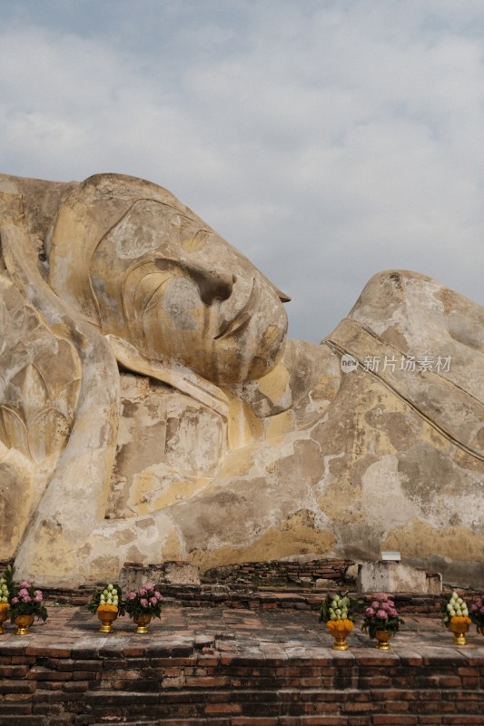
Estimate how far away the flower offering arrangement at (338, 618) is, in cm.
487.1
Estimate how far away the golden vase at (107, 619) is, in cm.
523.4
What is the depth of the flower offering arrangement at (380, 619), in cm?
485.9
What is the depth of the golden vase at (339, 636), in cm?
483.2
